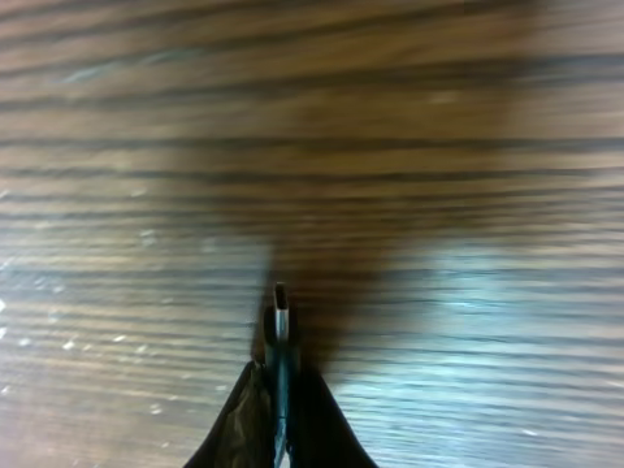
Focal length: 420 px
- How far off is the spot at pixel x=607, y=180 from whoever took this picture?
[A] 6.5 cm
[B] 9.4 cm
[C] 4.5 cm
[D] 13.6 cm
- [A] 6.5 cm
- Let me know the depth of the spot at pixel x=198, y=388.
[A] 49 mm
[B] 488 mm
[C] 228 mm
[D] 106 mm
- [D] 106 mm
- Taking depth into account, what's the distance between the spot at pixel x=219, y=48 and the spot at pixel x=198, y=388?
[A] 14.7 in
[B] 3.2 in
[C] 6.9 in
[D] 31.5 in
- [B] 3.2 in
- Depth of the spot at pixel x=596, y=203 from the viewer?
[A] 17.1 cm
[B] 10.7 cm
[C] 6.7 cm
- [C] 6.7 cm
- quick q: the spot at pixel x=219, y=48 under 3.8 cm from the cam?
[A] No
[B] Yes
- [A] No
